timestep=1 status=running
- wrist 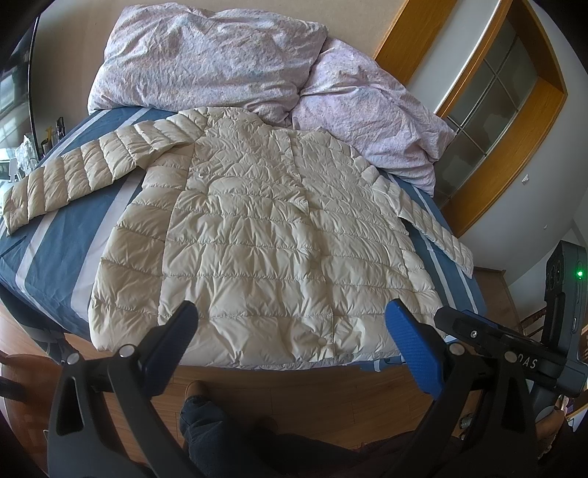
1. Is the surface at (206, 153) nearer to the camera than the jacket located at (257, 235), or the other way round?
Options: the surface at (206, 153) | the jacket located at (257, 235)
the jacket located at (257, 235)
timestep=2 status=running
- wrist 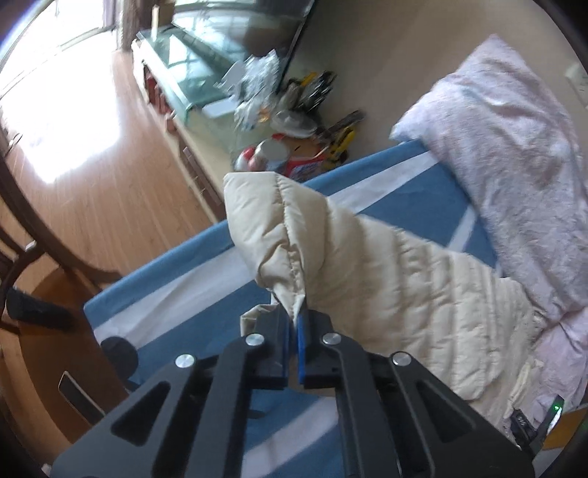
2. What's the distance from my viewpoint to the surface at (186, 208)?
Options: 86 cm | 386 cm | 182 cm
86 cm
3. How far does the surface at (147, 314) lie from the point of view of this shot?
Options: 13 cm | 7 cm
13 cm
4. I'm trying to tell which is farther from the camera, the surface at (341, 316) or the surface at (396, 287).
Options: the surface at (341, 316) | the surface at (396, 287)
the surface at (396, 287)
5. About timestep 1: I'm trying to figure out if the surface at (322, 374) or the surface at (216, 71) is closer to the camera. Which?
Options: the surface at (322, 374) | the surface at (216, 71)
the surface at (216, 71)
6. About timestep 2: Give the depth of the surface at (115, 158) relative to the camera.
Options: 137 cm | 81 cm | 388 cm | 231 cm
81 cm
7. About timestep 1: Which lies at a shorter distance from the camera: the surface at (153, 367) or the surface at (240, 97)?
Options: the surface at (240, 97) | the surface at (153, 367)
the surface at (153, 367)
